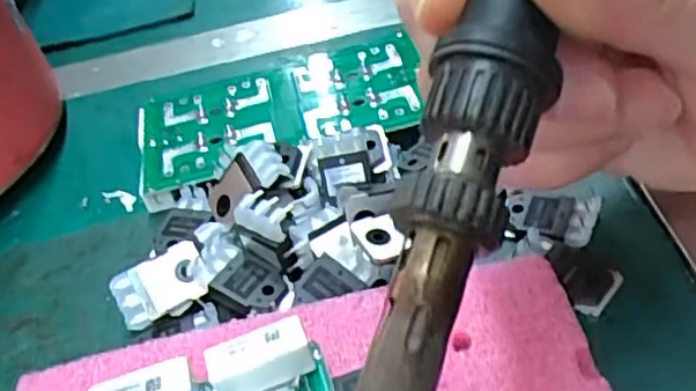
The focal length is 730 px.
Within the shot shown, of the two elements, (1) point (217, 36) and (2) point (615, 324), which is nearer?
(2) point (615, 324)

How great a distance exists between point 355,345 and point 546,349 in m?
0.045

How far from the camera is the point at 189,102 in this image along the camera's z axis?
0.271 meters

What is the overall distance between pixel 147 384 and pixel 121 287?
5.4 cm

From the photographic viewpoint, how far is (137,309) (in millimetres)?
205

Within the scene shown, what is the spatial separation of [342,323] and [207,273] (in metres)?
0.045

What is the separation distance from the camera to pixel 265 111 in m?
0.260

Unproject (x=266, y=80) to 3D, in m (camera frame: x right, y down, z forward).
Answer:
(-0.030, -0.042, 0.269)

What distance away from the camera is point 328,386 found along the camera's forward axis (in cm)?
16.0

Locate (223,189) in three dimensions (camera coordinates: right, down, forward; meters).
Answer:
(-0.037, -0.002, 0.219)

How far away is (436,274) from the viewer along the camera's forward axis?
0.378 ft

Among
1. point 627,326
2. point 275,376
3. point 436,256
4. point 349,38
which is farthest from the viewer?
point 349,38

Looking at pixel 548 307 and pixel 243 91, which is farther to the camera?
pixel 243 91

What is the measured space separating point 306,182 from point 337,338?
5.8 centimetres

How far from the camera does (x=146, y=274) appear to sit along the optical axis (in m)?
0.205

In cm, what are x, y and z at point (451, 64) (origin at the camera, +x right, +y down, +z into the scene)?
(1.8, -2.2, 12.4)

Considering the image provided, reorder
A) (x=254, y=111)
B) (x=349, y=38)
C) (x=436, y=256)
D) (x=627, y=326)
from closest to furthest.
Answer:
1. (x=436, y=256)
2. (x=627, y=326)
3. (x=254, y=111)
4. (x=349, y=38)

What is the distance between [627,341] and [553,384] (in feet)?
0.104

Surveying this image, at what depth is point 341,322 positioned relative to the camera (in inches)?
7.24

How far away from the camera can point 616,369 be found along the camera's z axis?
176mm

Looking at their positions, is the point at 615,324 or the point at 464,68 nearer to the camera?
the point at 464,68

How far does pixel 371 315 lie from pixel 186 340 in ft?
0.158

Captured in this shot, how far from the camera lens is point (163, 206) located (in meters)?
0.245
